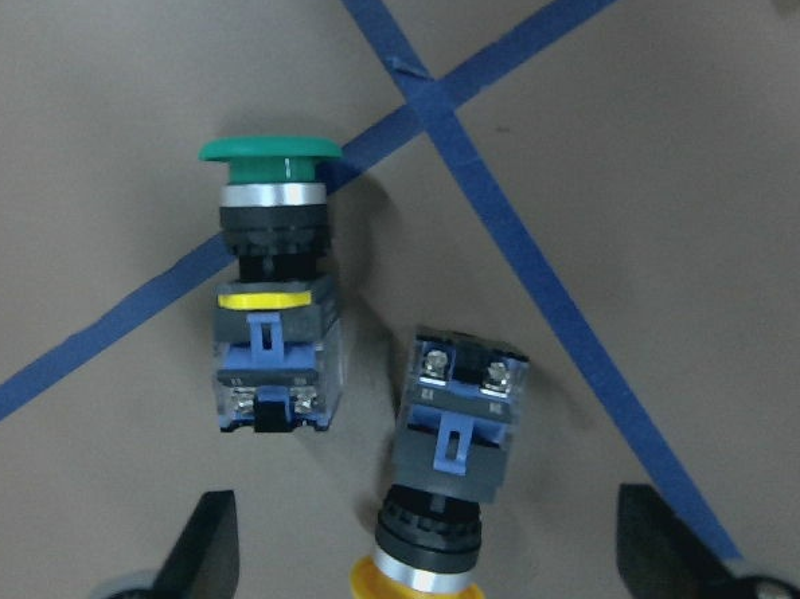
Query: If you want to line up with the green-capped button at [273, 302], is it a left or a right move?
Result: Left.
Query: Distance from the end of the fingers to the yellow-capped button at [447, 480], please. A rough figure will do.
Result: 1 cm.
